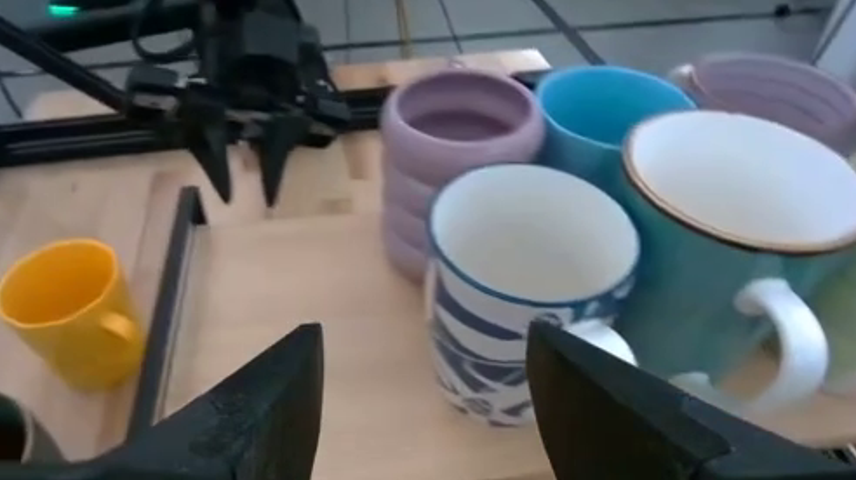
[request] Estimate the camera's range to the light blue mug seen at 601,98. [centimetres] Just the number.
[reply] 34.2
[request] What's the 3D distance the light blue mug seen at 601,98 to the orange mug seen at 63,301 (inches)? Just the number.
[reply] 16.9
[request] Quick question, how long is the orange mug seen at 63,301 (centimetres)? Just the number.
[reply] 12.2
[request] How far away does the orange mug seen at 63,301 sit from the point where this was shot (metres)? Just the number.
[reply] 0.456
